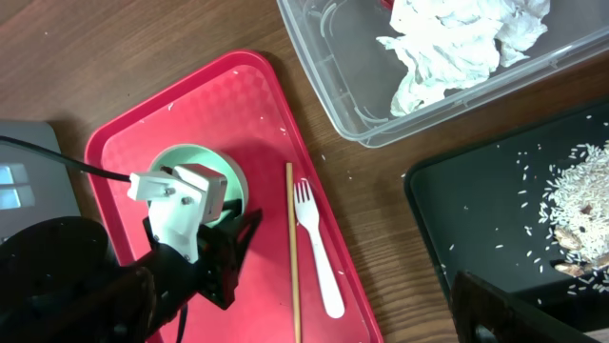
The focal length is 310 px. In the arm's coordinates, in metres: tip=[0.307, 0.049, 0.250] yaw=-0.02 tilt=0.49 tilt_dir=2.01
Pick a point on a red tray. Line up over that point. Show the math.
Red tray: at (229, 114)
Spot straight below the gripper: (356, 204)
Gap right in the image ≈ -0.155 m
Gap up in the image ≈ 0.107 m
Image right, in the arm's axes = (cos(yaw), sin(yaw)) = (cos(-0.02), sin(-0.02)) = (1.000, -0.020)
Image up, in the arm's axes = (-sin(yaw), cos(yaw)) = (0.020, 1.000)
Move = gap right × image right + gap up × image up = -0.155 × (1.000, -0.020) + 0.107 × (0.020, 1.000) = (-0.153, 0.110) m
Goal = tip + move = (0.307, 0.049) + (-0.153, 0.110) = (0.154, 0.159) m
Distance to move = √((-0.153)² + 0.110²) = 0.188 m
Lined up to begin with (within 0.02 m)? 0.188 ≥ 0.02, so no
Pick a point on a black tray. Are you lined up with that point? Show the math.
Black tray: at (463, 184)
Spot straight below the gripper: (356, 204)
Gap right in the image ≈ 0.111 m
Gap up in the image ≈ 0.024 m
Image right, in the arm's axes = (cos(yaw), sin(yaw)) = (cos(-0.02), sin(-0.02)) = (1.000, -0.020)
Image up, in the arm's axes = (-sin(yaw), cos(yaw)) = (0.020, 1.000)
Move = gap right × image right + gap up × image up = 0.111 × (1.000, -0.020) + 0.024 × (0.020, 1.000) = (0.111, 0.022) m
Goal = tip + move = (0.307, 0.049) + (0.111, 0.022) = (0.418, 0.071) m
Distance to move = √(0.111² + 0.022²) = 0.113 m
Lined up (within 0.02 m)? 0.113 ≥ 0.02, so no
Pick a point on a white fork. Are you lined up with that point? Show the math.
White fork: at (307, 213)
Spot straight below the gripper: (356, 204)
Gap right in the image ≈ -0.054 m
Gap up in the image ≈ -0.011 m
Image right, in the arm's axes = (cos(yaw), sin(yaw)) = (cos(-0.02), sin(-0.02)) = (1.000, -0.020)
Image up, in the arm's axes = (-sin(yaw), cos(yaw)) = (0.020, 1.000)
Move = gap right × image right + gap up × image up = -0.054 × (1.000, -0.020) + (-0.011) × (0.020, 1.000) = (-0.054, -0.010) m
Goal = tip + move = (0.307, 0.049) + (-0.054, -0.010) = (0.253, 0.039) m
Distance to move = √((-0.054)² + (-0.010)²) = 0.055 m
Lined up (within 0.02 m)? 0.055 ≥ 0.02, so no
